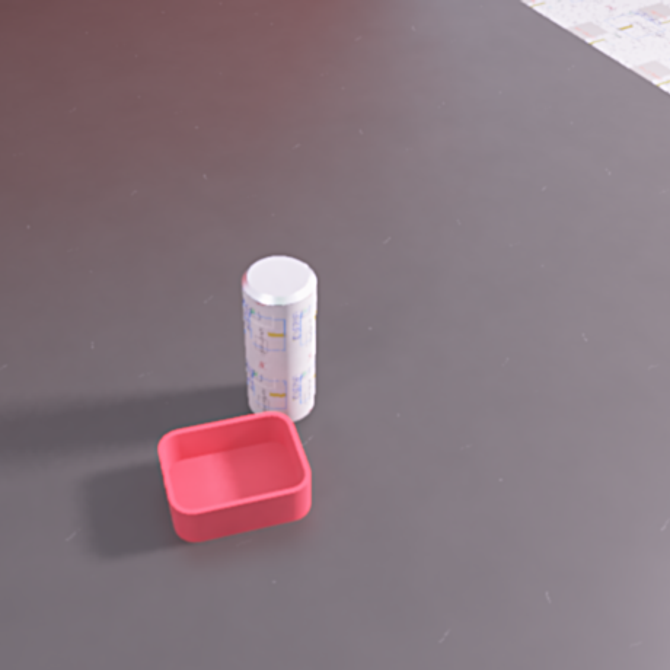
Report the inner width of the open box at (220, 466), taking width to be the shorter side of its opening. approx. 7.3 centimeters
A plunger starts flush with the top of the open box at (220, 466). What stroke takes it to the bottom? approx. 3.1 centimeters
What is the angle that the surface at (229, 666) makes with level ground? approx. 0°
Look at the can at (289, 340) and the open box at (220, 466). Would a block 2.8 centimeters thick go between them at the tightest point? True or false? false
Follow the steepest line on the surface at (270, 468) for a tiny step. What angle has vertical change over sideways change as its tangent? approx. 0°
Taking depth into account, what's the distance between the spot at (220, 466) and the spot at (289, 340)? approx. 11.5 centimeters
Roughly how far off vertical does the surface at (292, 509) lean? approx. 0°
